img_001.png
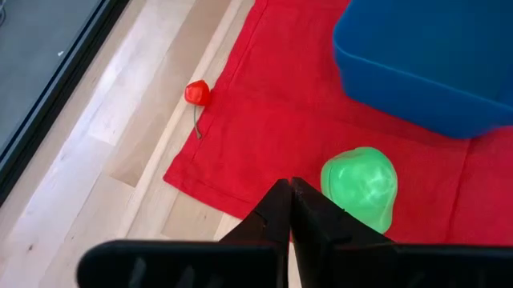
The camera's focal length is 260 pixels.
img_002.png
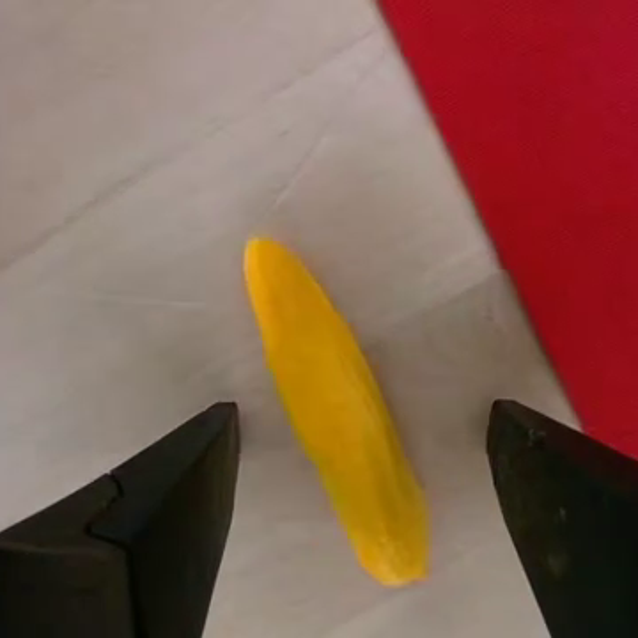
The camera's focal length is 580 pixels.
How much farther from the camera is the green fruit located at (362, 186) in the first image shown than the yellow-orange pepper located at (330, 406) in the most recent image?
62 mm
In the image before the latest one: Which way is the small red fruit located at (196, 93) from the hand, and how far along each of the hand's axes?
left by 68 mm; up by 20 mm; forward by 145 mm
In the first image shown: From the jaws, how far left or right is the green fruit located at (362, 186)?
right by 54 mm
